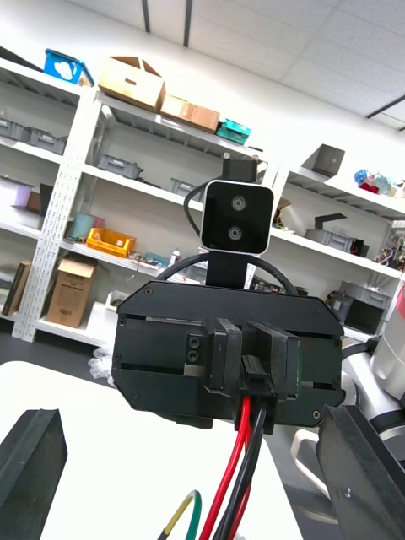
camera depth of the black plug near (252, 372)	0.3 feet.
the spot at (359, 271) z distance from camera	10.1 feet.
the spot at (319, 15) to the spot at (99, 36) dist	5.6 feet.
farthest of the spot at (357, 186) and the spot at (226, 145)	The spot at (357, 186).
